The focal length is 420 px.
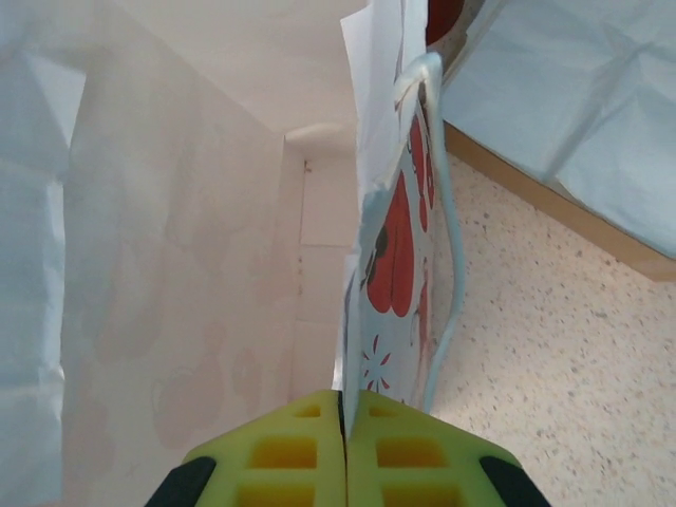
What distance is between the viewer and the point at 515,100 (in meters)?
0.277

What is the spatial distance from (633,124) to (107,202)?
30.4cm

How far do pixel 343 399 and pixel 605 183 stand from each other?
260mm

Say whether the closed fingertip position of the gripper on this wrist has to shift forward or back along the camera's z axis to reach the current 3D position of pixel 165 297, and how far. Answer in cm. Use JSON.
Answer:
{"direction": "forward", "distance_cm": 10.1}

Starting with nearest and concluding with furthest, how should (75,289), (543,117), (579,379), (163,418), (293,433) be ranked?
(293,433) < (75,289) < (163,418) < (543,117) < (579,379)

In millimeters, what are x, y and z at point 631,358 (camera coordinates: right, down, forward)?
(208, 72, 292)

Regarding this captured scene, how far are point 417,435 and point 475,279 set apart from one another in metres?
0.266

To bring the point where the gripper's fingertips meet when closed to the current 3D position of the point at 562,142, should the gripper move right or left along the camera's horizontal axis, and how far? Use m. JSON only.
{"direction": "right", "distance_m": 0.144}

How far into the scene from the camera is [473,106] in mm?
279

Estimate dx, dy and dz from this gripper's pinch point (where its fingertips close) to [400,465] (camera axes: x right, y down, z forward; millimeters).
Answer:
(9, 2, -21)

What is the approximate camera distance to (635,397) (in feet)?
0.948

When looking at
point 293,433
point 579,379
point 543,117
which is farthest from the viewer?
point 579,379

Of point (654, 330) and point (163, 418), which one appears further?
point (654, 330)

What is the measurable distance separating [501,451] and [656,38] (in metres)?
0.315

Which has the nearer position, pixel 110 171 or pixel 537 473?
pixel 110 171

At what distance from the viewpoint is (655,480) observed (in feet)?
0.926

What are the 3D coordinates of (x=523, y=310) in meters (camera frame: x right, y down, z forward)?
(0.138, 0.039, 0.310)

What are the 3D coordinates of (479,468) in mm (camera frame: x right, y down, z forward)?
(20, 31, 60)

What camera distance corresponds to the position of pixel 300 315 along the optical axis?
0.317 meters

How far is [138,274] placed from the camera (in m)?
0.181

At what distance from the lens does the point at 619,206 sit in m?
0.255

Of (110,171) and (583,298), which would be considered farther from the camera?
(583,298)

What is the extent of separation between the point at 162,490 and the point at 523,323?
0.301 meters

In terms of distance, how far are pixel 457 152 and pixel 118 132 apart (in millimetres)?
235

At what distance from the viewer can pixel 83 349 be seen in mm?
156

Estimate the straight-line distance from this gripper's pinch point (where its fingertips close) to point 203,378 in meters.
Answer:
0.145

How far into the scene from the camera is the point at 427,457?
0.070 metres
